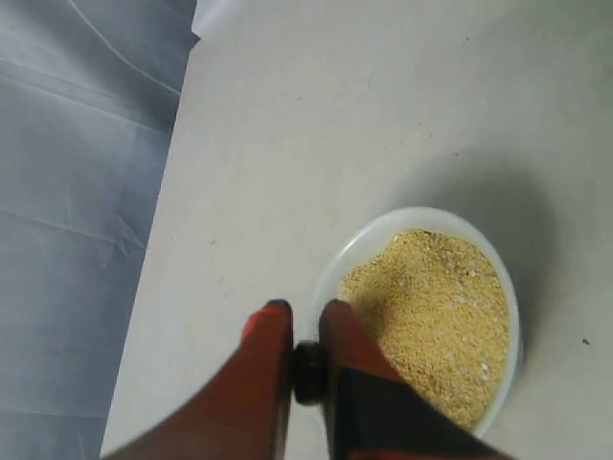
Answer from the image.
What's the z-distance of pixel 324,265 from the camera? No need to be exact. 0.36 m.
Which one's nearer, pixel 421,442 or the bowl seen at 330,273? Pixel 421,442.
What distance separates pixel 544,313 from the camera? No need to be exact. 0.23 m.
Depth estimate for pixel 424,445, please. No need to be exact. 0.06 m.
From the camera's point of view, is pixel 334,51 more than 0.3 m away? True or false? True.
